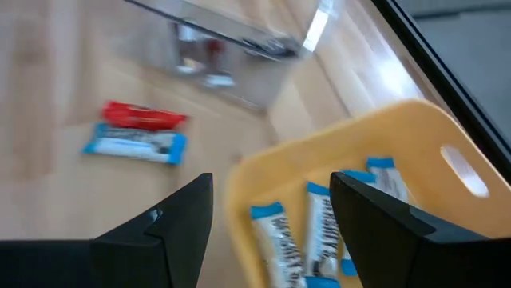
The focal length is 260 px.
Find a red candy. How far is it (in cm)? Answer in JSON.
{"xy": [124, 115], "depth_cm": 25.8}
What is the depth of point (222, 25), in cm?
34.5
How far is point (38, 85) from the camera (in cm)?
28.1
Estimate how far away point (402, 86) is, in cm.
33.5
